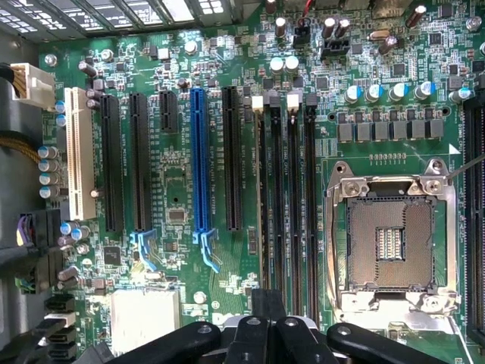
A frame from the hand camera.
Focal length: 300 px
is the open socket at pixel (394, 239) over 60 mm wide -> Yes.
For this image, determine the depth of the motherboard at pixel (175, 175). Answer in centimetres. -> Approx. 20.0 cm.
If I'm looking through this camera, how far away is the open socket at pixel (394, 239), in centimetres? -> Approx. 18.3 cm.
